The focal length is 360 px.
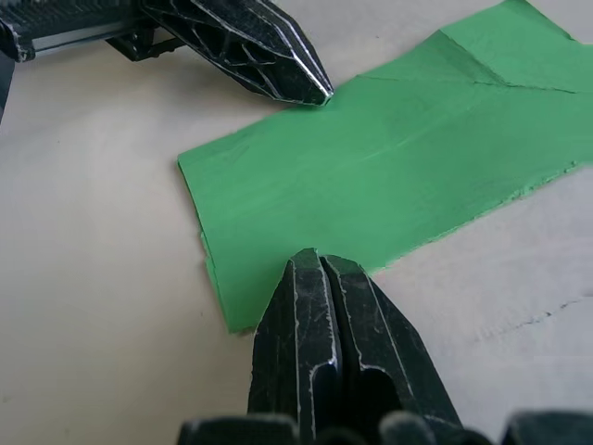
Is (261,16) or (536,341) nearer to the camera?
(536,341)

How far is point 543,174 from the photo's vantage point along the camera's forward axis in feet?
0.350

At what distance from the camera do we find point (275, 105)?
154 mm

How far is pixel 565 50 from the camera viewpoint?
0.421ft

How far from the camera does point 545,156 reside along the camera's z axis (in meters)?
0.109

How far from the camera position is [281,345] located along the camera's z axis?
6.2 cm

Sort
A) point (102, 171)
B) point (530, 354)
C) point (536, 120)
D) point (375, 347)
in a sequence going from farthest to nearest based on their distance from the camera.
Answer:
1. point (102, 171)
2. point (536, 120)
3. point (530, 354)
4. point (375, 347)

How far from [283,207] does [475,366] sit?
72 millimetres

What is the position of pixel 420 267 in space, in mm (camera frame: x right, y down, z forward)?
(35, 13, 103)

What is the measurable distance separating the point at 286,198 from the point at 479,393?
0.078 meters

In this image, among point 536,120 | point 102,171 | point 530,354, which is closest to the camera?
point 530,354

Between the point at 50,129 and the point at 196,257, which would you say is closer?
the point at 196,257

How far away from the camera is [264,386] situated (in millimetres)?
58

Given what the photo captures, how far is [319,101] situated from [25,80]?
0.166 metres

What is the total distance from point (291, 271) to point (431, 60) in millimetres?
111

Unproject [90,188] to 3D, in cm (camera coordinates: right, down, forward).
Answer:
(-8.7, -1.3, 15.1)

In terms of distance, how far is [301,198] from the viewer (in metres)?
0.122

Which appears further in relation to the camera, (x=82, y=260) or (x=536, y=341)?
(x=82, y=260)

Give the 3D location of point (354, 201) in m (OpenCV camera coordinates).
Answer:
(0.018, -0.006, 0.117)

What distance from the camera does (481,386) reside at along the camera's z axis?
0.087 metres

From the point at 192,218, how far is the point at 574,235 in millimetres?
123

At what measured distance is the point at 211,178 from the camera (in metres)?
0.135

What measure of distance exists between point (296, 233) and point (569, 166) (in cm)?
8.5
